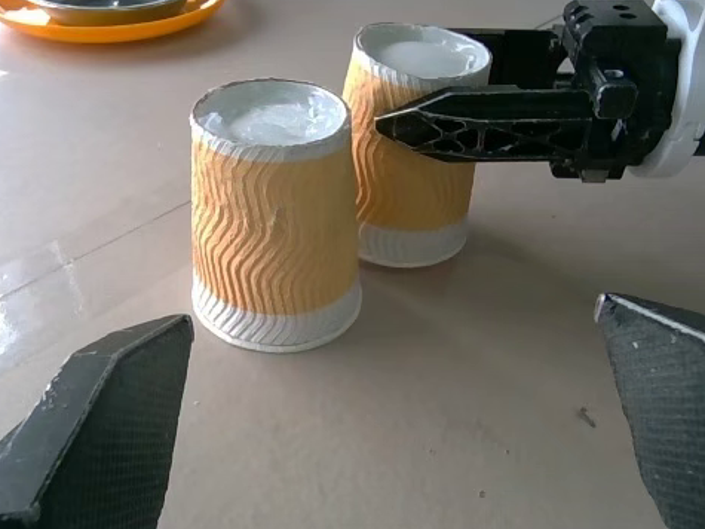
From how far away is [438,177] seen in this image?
255 mm

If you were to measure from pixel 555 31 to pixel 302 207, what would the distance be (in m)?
0.133

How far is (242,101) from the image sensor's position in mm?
218

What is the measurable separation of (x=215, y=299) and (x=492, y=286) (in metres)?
0.125

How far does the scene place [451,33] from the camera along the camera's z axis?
0.832 feet

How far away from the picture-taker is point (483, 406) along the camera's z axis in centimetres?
21.9

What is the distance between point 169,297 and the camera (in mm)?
255

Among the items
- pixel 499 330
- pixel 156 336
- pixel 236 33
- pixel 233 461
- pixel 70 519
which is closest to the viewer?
pixel 70 519

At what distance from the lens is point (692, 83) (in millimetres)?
199

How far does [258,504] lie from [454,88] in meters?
0.163

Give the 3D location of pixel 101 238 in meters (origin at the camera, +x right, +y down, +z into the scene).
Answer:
(-0.123, -0.013, 0.286)

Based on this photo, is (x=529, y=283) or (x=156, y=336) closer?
(x=156, y=336)

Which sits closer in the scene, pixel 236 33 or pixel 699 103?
pixel 699 103

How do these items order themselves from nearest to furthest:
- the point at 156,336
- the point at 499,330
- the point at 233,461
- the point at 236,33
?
the point at 156,336
the point at 233,461
the point at 499,330
the point at 236,33

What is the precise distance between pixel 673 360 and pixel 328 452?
142 millimetres

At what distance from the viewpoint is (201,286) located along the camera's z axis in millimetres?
240

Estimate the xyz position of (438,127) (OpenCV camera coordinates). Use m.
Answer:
(0.032, -0.051, 0.222)

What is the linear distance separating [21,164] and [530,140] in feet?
0.929

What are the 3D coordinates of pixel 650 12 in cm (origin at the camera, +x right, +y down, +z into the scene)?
(10.3, -8.7, 20.8)

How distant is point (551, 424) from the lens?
215 mm

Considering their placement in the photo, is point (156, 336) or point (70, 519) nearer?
point (70, 519)

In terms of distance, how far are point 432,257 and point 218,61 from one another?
27.0 cm

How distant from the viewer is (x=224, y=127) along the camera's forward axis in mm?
205
